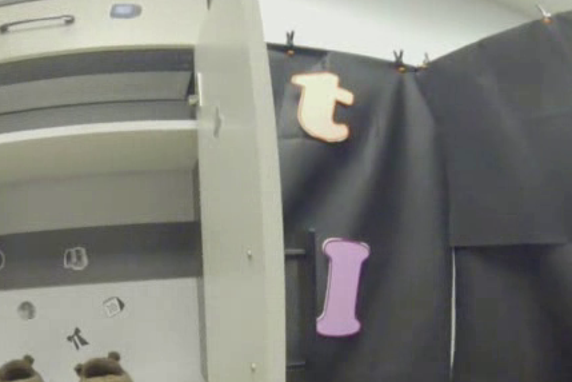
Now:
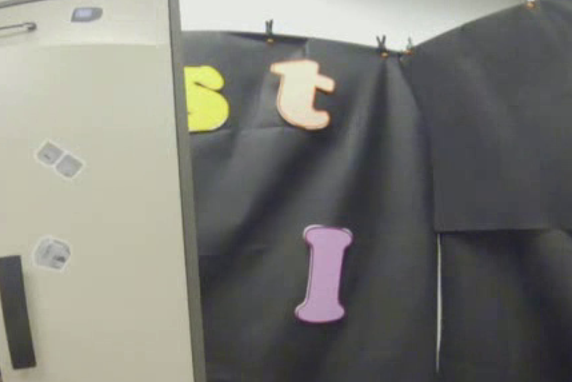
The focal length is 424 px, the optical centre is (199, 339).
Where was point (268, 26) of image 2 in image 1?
[289, 37]
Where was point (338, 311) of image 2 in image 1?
[354, 325]
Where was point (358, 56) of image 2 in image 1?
[376, 70]
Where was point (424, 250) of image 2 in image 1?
[440, 265]
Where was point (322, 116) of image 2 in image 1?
[341, 129]
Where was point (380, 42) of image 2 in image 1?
[398, 56]
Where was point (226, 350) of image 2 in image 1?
hidden
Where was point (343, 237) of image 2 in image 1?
[360, 250]
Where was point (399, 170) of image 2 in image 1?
[415, 184]
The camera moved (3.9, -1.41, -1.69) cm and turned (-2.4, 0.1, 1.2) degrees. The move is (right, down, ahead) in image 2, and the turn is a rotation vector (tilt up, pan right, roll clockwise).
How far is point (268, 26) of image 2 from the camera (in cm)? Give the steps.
In image 1: (289, 37)
Lens distortion: too large to triangulate
Depth by eye ≈ 96.3 cm
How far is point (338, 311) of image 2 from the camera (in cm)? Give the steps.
In image 1: (354, 325)
Lens distortion: too large to triangulate
Depth by eye ≈ 115.0 cm
